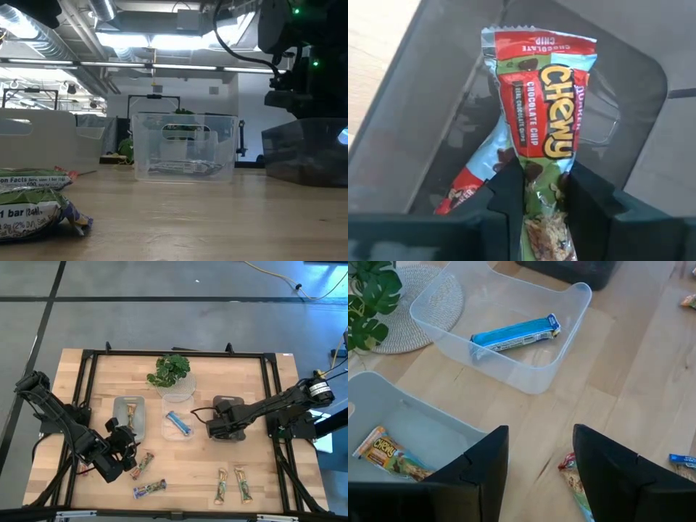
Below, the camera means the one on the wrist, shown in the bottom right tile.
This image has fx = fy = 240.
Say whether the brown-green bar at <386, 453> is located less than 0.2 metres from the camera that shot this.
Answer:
Nope.
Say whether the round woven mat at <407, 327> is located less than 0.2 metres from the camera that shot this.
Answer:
Nope.
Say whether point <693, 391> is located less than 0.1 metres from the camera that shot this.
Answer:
Nope.
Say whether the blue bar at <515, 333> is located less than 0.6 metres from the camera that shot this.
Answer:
Yep.
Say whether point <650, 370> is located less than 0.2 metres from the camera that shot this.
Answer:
Nope.
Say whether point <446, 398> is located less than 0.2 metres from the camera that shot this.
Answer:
Nope.
